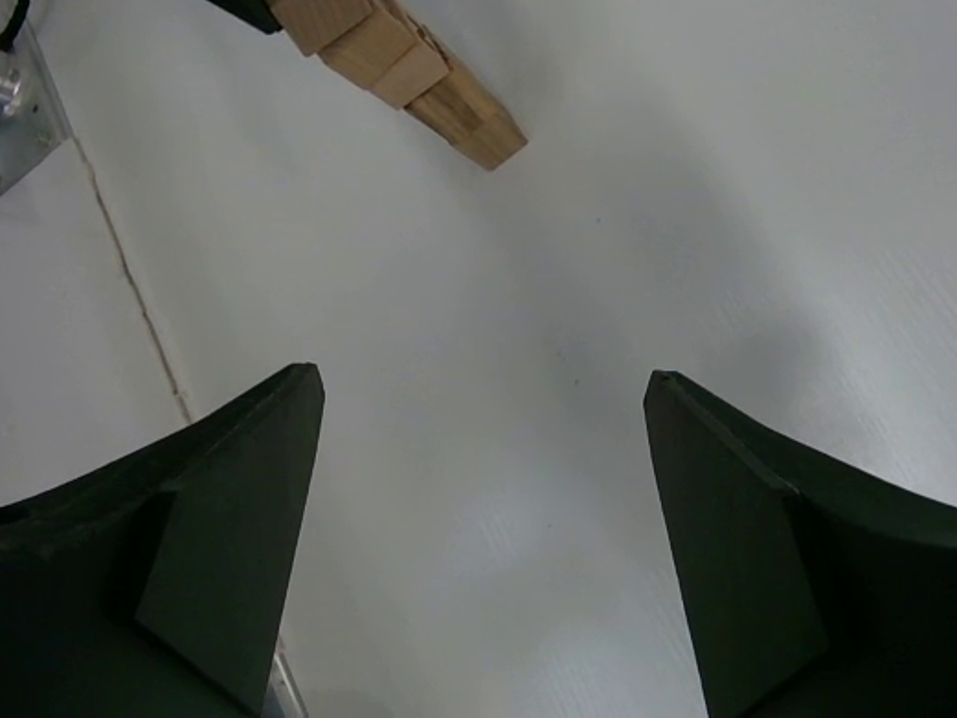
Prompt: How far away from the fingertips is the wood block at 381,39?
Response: 17.8 cm

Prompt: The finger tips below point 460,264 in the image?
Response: yes

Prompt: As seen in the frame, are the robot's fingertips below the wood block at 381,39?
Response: yes

